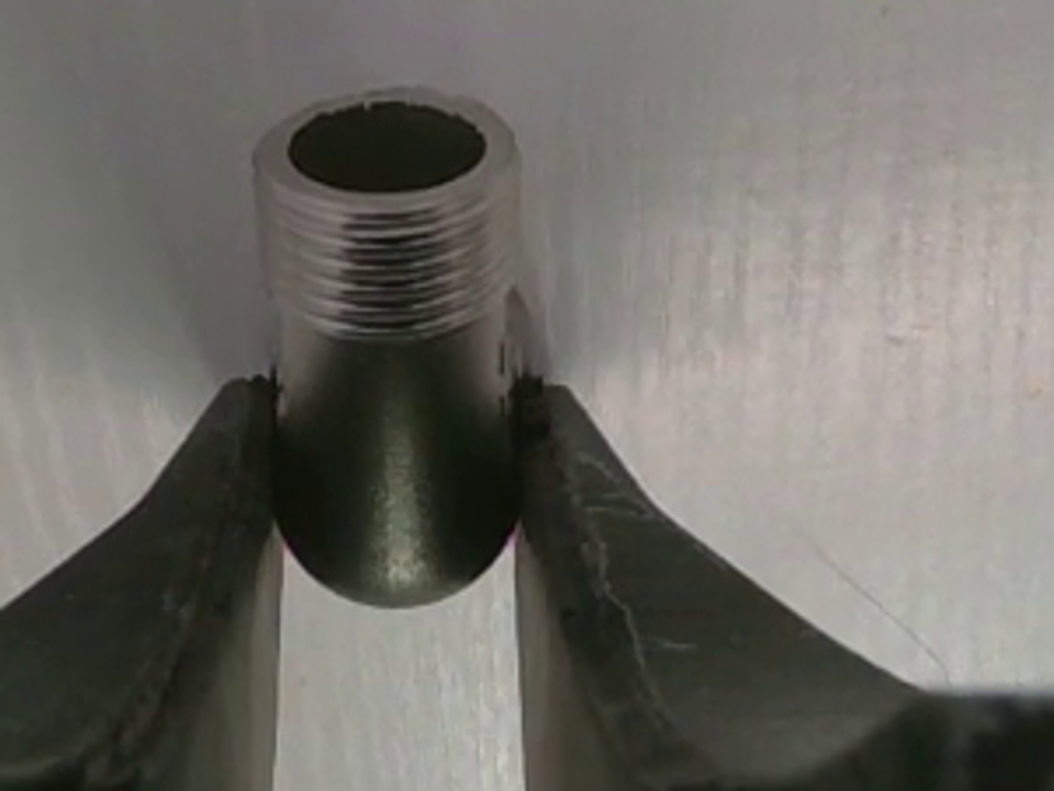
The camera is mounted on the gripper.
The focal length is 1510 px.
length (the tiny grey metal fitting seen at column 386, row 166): 4.4 cm
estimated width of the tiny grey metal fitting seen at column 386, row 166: 1.9 cm
